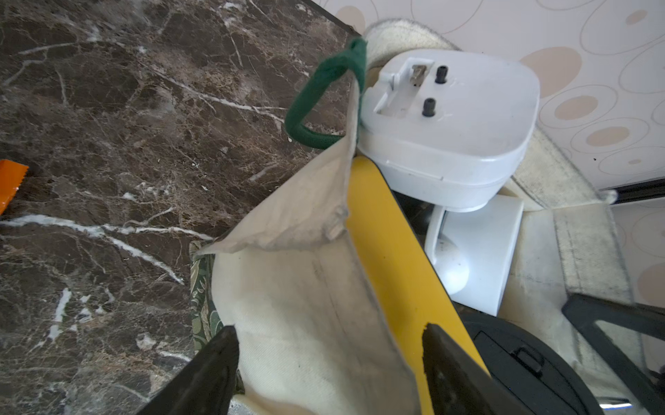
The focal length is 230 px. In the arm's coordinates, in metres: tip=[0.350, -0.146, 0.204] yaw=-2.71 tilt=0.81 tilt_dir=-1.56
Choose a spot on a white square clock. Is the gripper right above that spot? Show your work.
White square clock: pixel (449, 119)
Where the gripper would land: (263, 295)
Offset right in the picture ≈ 0.059 m
Offset up in the picture ≈ 0.097 m
Picture right, in the arm's axes = (cos(yaw), sin(yaw)) = (cos(-2.71), sin(-2.71)) = (-0.908, -0.418)
Picture up, in the arm's axes = (-sin(yaw), cos(yaw)) = (0.418, -0.908)
Move = offset right * picture right + offset up * picture up = 0.059 * (-0.908, -0.418) + 0.097 * (0.418, -0.908) = (-0.013, -0.113) m
New position = tip + move = (0.350, -0.146) + (-0.013, -0.113) = (0.337, -0.259) m
Distance to move = sqrt((-0.013)^2 + (-0.113)^2) = 0.114 m
Lined up (within 0.02 m)? 0.114 >= 0.02, so no
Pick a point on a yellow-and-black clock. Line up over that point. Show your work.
Yellow-and-black clock: pixel (388, 251)
Where the gripper would land: (263, 295)
Offset right in the picture ≈ 0.029 m
Offset up in the picture ≈ 0.033 m
Picture right, in the arm's axes = (cos(yaw), sin(yaw)) = (cos(-2.71), sin(-2.71)) = (-0.908, -0.418)
Picture up, in the arm's axes = (-sin(yaw), cos(yaw)) = (0.418, -0.908)
Move = offset right * picture right + offset up * picture up = 0.029 * (-0.908, -0.418) + 0.033 * (0.418, -0.908) = (-0.013, -0.042) m
New position = tip + move = (0.350, -0.146) + (-0.013, -0.042) = (0.337, -0.188) m
Distance to move = sqrt((-0.013)^2 + (-0.042)^2) = 0.044 m
Lined up before moving (within 0.02 m)? 0.044 >= 0.02, so no
